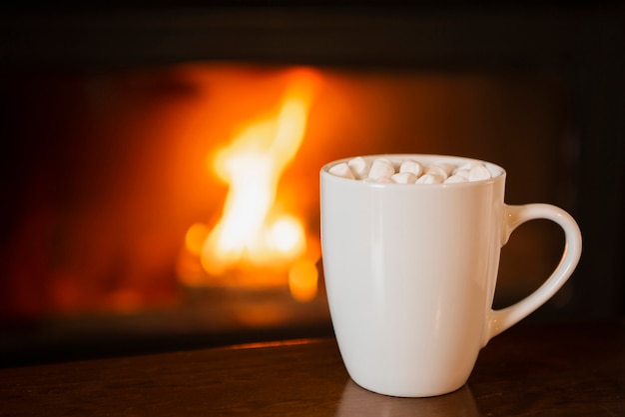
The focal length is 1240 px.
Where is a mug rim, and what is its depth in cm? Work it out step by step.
Location: (416, 157)
Opposite edges: (320, 169), (504, 171)
Size in pixels = sqrt((504 - 320)**2 + (171 - 169)**2) = 184 px
Actual size ~ 8.4 cm
Depth = focal length * actual size / size in pixels = 1240 * 8.4 / 184 = 56.6 cm
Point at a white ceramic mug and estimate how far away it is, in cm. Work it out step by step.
Location: (422, 275)
Opposite edges: (344, 363), (504, 171)
Size in pixels = sqrt((504 - 344)**2 + (363 - 171)**2) = 250 px
Actual size ~ 11.1 cm
Depth = focal length * actual size / size in pixels = 1240 * 11.1 / 250 = 55.1 cm
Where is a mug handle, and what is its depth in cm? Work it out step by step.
Location: (556, 275)
Opposite edges: (484, 344), (558, 207)
Size in pixels = sqrt((558 - 484)**2 + (344 - 207)**2) = 156 px
Actual size ~ 7.2 cm
Depth = focal length * actual size / size in pixels = 1240 * 7.2 / 156 = 57.2 cm
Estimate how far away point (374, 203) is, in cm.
53.7
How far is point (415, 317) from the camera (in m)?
0.549
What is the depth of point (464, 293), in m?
0.553
